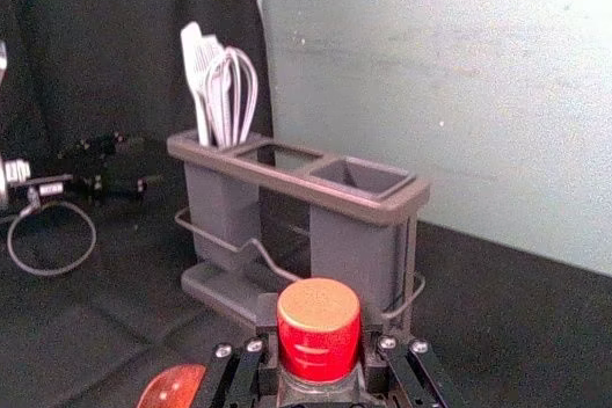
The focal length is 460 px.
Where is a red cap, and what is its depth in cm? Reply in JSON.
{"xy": [319, 328], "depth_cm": 11.5}
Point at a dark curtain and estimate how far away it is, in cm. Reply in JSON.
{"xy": [90, 0], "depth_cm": 86.9}
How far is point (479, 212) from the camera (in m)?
0.849
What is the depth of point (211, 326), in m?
0.419
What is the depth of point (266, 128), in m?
1.107
